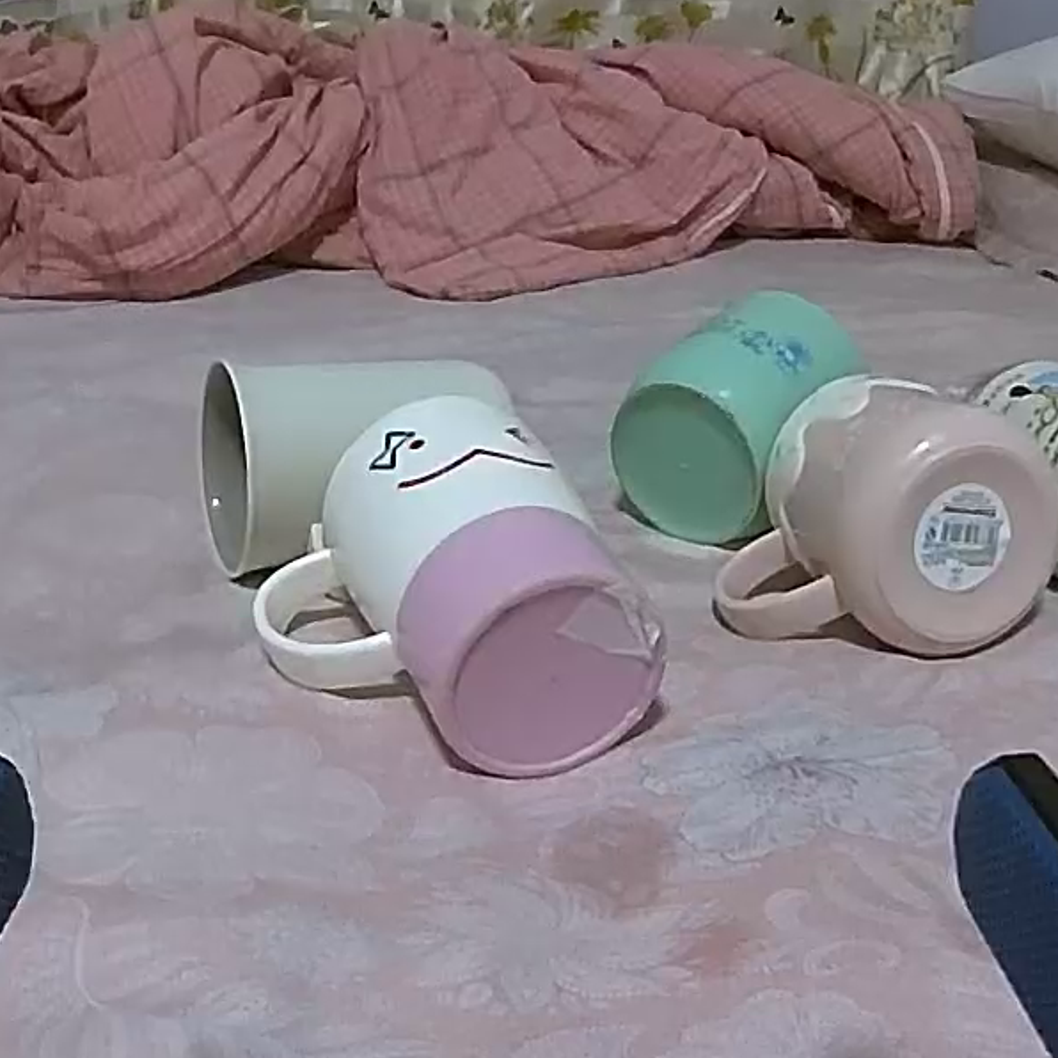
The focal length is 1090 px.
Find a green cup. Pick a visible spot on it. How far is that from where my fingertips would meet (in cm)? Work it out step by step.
Where the fingertips would meet: at (485, 724), depth ≈ 13.1 cm
Green cup: at (693, 435), depth ≈ 42.0 cm
Forward = object depth − fingertip depth = 42.0 − 13.1 = 28.9 cm
Right of the fingertips ≈ 8.0 cm
Down from the fingertips ≈ -3.7 cm
Distance = √(forward² + right² + down²) = √(28.9² + 8.0² + (-3.7)²) = 30.2 cm
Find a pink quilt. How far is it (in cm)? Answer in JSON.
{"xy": [210, 139], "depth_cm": 99.5}
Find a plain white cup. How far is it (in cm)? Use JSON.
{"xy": [270, 435], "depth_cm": 37.3}
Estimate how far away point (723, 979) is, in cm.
19.3
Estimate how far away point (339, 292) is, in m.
0.969
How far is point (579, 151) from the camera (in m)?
1.094
